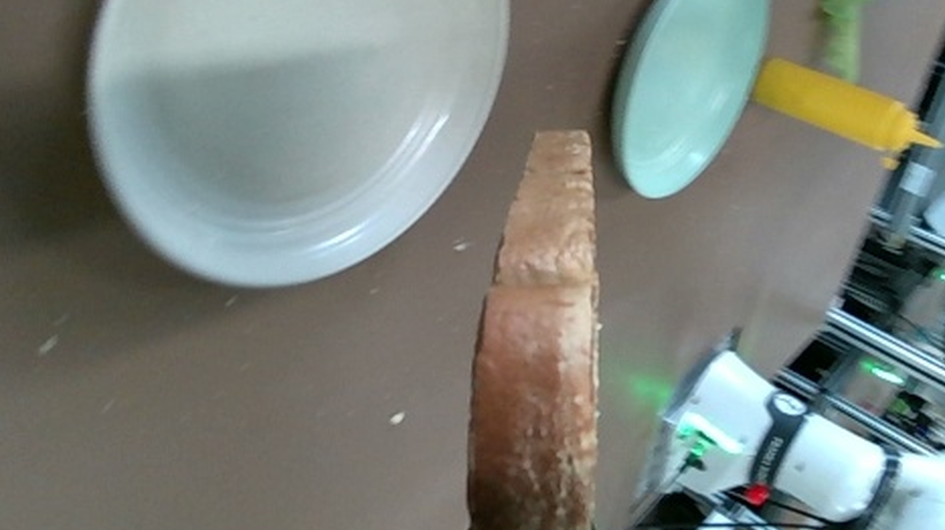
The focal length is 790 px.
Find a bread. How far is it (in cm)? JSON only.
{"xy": [533, 433], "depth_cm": 11.7}
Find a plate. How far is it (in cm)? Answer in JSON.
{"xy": [300, 45], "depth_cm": 31.9}
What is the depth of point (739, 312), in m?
1.099
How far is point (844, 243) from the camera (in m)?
1.506
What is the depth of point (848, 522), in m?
0.987
